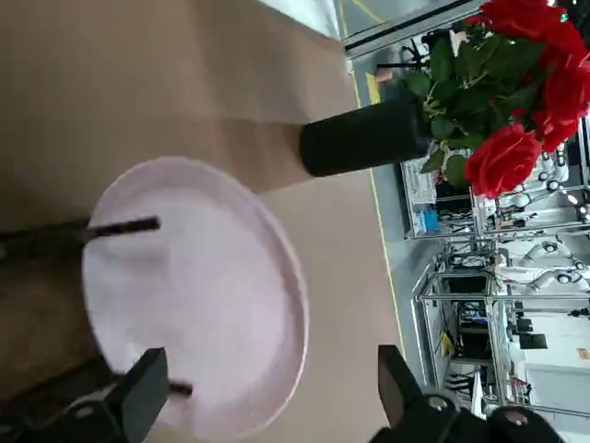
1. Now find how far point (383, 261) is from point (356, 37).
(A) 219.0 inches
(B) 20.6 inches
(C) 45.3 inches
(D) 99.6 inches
B
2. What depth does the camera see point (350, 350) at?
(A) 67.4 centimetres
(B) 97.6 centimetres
A
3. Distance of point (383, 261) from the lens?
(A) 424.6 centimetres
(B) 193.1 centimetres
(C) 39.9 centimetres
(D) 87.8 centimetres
D
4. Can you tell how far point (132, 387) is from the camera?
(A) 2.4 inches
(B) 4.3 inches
B
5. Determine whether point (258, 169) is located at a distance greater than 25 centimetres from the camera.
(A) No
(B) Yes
B
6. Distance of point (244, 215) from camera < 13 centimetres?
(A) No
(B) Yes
A
